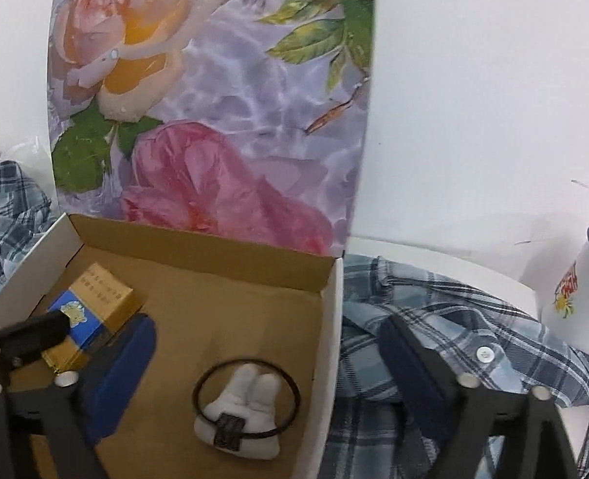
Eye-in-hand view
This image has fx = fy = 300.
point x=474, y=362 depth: 5.7 in
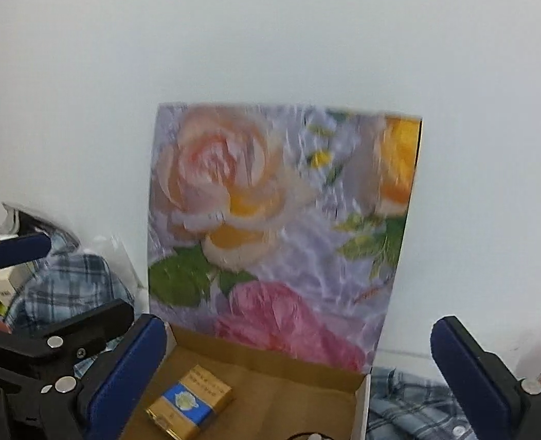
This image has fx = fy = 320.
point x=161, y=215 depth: 14.7 in
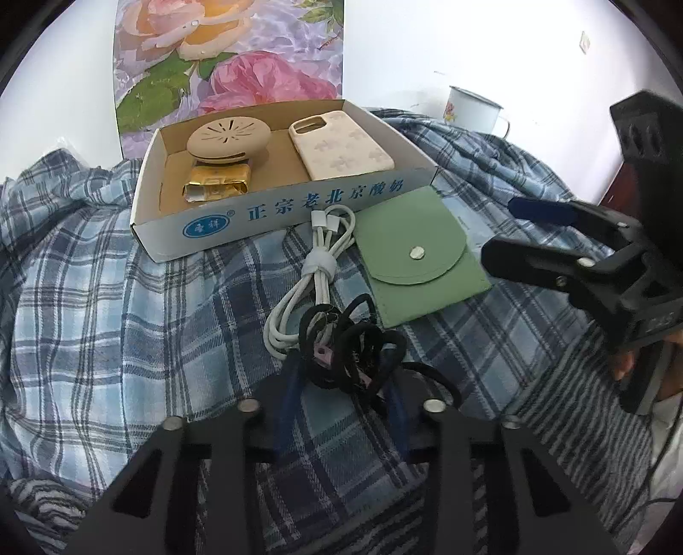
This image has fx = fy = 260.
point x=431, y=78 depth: 14.3 in
